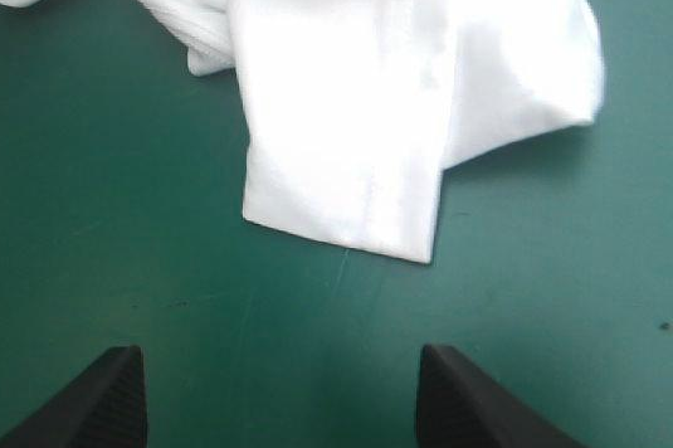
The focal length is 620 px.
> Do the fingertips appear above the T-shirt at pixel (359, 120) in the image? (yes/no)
No.
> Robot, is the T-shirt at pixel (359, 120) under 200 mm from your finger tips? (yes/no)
Yes.
